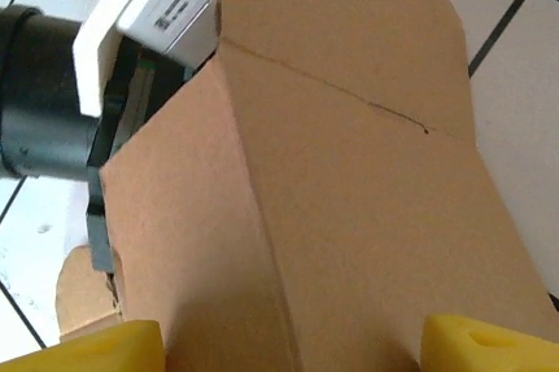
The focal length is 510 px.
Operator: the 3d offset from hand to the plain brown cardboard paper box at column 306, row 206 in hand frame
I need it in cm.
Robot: Right by 0.3 centimeters, up by 2.2 centimeters and forward by 1.2 centimeters
